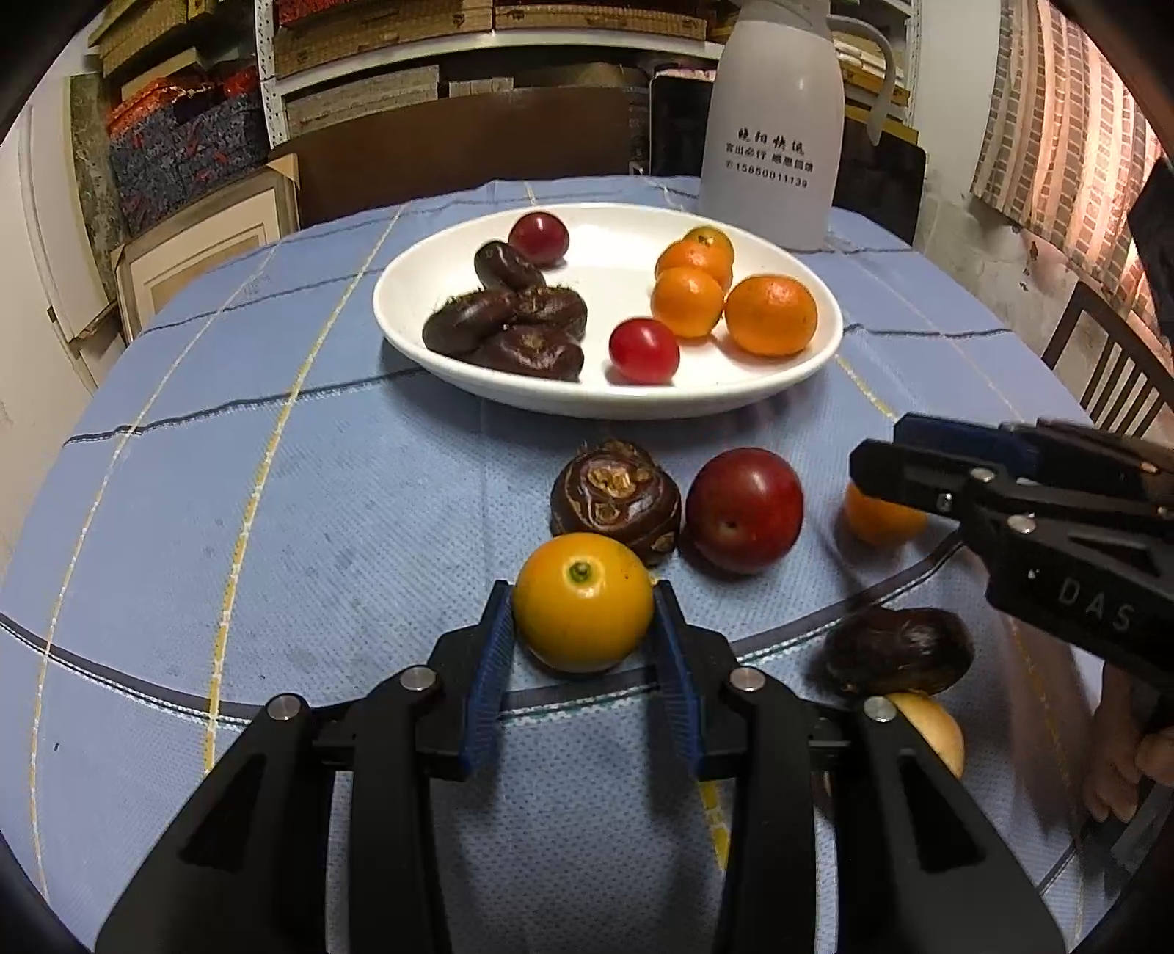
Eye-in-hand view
I'm curious, is the small yellow-orange citrus wider than 0.05 metres? (Y/N) N
The red plum is fixed in place; which horizontal direction should the white plate at column 513, row 389 be shifted to reach it? Right
which direction does the white plate at column 513, row 389 need to be dragged to reach the white jug, right or left? Right
With respect to the small yellow-orange citrus, is the white jug on the right or the left as seen in the photo? Right
From the white jug, is the white plate at column 513, row 389 down or up in the frame? Down
Is the white jug at a larger or smaller distance from the camera than the small yellow-orange citrus? Say farther or closer. Farther
Moving the white plate at column 513, row 389 so it sits at the small yellow-orange citrus: farther from the camera, or closer to the camera? Closer
